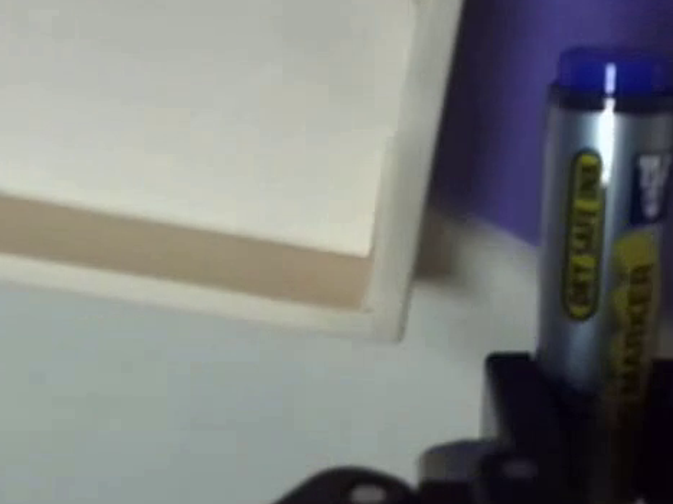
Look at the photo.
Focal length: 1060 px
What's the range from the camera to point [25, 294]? Looks like 0.237 meters.
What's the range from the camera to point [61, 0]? Looks like 0.206 meters.
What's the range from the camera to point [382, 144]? Looks like 0.209 meters.
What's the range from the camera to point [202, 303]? Looks like 0.202 meters.
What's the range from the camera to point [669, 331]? Looks like 0.223 meters.
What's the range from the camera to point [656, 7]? Looks like 0.195 meters.
